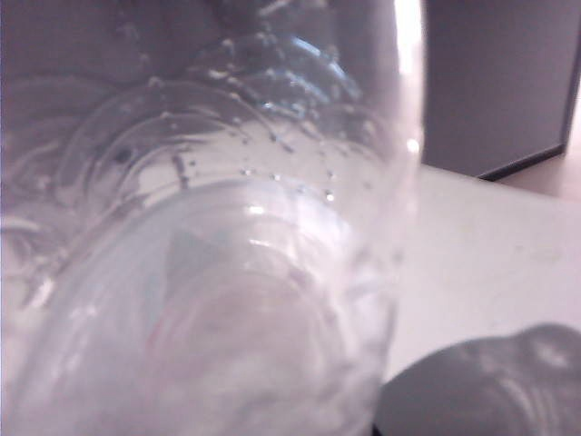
Prompt: What's the depth of the spot at pixel [419, 411] in this frame?
A) 10.1 centimetres B) 19.5 centimetres
Response: B)

Prompt: distance from the spot at pixel [543, 331] to the spot at pixel [419, 411]?
A) 25.9 centimetres B) 44.4 centimetres C) 15.1 centimetres D) 8.8 centimetres
Response: D)

Prompt: How far apart, point to point, are the spot at pixel [529, 70] and the spot at pixel [483, 387]?
A) 28.6 centimetres B) 53.8 centimetres C) 101.1 centimetres D) 190.0 centimetres
Response: D)

